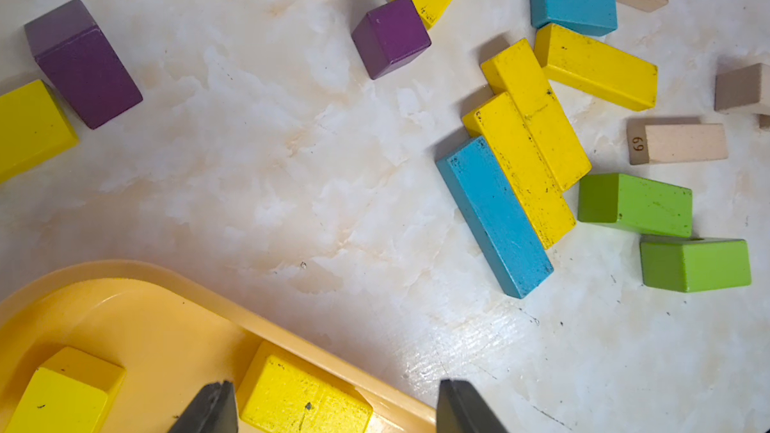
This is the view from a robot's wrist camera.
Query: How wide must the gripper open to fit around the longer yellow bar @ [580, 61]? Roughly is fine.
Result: 3 cm
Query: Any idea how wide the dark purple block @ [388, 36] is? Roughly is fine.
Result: 4 cm
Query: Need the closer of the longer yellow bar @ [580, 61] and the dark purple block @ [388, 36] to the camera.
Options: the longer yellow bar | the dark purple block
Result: the dark purple block
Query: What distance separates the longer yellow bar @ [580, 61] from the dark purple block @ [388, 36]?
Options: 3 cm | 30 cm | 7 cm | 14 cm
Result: 14 cm
